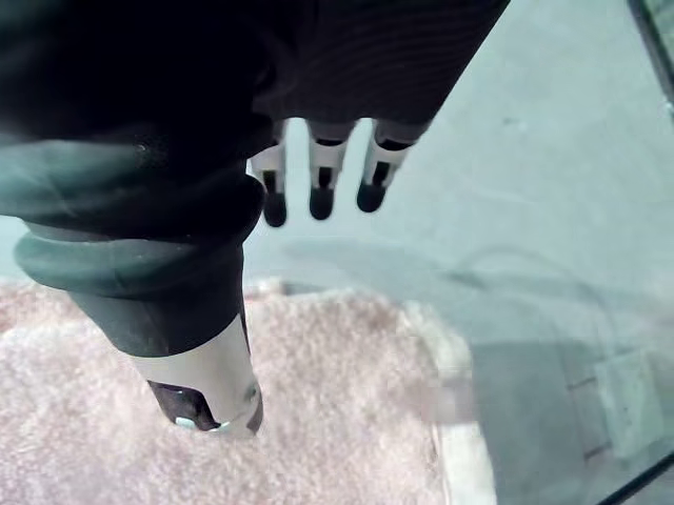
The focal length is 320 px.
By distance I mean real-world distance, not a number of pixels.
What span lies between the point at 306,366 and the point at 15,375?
0.150 meters

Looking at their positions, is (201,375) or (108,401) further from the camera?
(108,401)

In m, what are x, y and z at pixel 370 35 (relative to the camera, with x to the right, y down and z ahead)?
(0.008, -0.041, 0.058)

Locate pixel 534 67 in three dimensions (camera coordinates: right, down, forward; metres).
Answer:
(0.248, -0.233, 0.382)

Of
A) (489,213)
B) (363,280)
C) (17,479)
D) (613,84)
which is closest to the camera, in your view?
(17,479)

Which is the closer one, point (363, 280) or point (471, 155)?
point (363, 280)

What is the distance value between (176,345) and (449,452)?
0.227 meters

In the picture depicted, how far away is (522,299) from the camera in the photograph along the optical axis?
29.3cm

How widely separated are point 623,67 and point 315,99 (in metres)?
0.660

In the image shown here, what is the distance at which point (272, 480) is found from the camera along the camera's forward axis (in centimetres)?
18.5

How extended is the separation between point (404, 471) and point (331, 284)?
13.7 centimetres

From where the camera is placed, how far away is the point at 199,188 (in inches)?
2.11

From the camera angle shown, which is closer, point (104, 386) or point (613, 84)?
point (104, 386)

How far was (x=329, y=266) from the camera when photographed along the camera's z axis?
0.744 ft

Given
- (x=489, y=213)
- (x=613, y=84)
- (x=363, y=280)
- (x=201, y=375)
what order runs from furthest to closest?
(x=613, y=84), (x=489, y=213), (x=363, y=280), (x=201, y=375)

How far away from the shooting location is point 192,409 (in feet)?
0.290

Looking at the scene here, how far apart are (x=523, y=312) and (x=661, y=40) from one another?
1.828ft

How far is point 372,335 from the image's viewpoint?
0.228 m

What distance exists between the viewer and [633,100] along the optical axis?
0.463 meters

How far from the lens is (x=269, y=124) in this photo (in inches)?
2.33

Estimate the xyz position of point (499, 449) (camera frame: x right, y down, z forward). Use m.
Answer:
(0.135, 0.149, 0.250)

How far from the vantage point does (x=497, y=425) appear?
25.3cm

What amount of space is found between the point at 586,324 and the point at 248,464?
13.37 inches
